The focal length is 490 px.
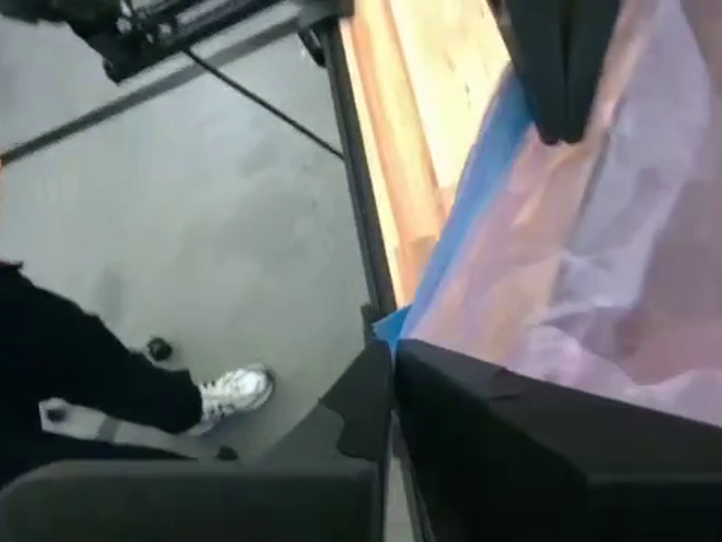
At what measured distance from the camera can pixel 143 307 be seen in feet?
4.720

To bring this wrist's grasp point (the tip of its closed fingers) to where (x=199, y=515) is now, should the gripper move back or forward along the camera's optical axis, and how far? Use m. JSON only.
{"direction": "back", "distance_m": 0.074}

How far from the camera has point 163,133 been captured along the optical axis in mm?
1621

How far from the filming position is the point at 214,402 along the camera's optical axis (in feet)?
3.804

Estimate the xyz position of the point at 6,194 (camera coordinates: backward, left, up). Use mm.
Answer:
(-1833, 1381, 296)

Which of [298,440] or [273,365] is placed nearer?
[298,440]

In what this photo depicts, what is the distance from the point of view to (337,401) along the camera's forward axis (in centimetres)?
7.5

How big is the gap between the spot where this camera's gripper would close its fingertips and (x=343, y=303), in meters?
1.126

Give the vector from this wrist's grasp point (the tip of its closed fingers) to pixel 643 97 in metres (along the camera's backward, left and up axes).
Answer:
(-0.043, -0.080, 0.073)

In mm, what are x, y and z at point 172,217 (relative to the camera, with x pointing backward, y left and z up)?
(-1500, 592, 167)

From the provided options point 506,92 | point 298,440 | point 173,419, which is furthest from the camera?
point 173,419

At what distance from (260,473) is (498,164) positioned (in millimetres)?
120

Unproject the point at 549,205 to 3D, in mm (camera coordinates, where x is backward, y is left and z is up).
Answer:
(-140, -54, 19)

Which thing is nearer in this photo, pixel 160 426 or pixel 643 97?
pixel 643 97

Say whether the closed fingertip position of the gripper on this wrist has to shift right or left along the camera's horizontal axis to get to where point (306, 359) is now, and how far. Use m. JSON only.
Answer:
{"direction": "left", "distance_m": 0.146}

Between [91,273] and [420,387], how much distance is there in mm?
1724

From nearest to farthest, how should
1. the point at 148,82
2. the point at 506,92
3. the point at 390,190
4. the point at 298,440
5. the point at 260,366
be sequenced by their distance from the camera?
1. the point at 298,440
2. the point at 506,92
3. the point at 390,190
4. the point at 260,366
5. the point at 148,82

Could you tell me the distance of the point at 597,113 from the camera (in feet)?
0.466

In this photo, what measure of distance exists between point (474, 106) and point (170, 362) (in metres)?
1.215

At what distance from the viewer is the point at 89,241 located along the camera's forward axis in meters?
1.597

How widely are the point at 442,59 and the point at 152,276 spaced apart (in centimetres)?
127.0

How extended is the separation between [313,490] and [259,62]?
1692mm

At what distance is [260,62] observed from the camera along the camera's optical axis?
60.88 inches

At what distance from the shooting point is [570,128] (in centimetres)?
13.4

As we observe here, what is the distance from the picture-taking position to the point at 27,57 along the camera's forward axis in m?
2.043

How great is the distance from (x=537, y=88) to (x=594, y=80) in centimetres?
1.5

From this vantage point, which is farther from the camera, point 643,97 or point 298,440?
point 643,97
